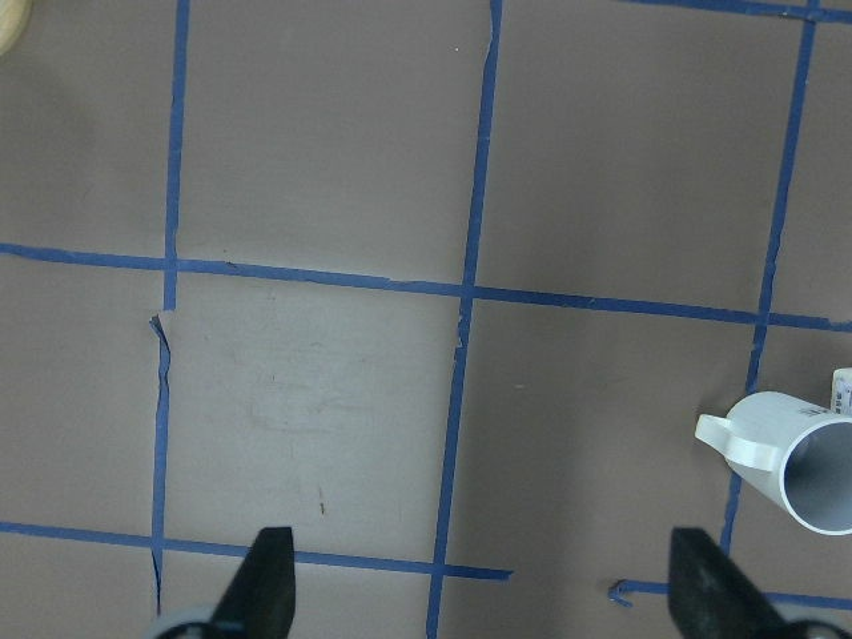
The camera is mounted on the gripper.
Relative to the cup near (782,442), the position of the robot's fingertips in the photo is lower.
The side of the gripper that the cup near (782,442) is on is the right.
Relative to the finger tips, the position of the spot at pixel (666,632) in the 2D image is lower.
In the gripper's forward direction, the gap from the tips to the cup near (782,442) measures 10 inches.
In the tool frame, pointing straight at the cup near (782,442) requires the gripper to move down.
